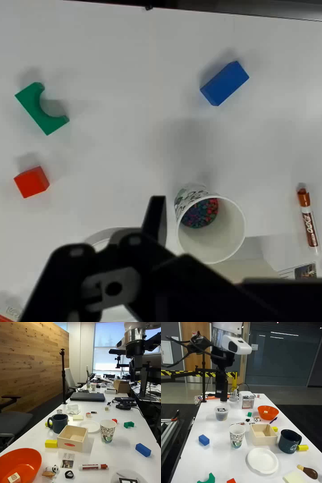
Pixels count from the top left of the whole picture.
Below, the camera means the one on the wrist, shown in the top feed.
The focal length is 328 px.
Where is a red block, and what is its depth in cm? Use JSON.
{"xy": [32, 181], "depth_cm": 43.3}
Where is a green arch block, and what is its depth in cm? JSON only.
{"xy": [39, 111], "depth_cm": 42.0}
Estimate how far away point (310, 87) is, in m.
0.506
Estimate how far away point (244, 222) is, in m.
0.413
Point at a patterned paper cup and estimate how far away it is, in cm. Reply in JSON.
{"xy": [214, 241], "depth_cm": 44.7}
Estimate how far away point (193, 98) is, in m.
0.476
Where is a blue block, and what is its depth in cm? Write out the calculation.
Pixel: (225, 83)
Edges: (205, 99), (242, 66)
Size in pixels = √((242 - 205)² + (99 - 66)²) = 50 px
Actual size ≈ 6.5 cm
Distance from the camera = focal length × actual size / size in pixels = 328 × 6.5 / 50 = 42.6 cm
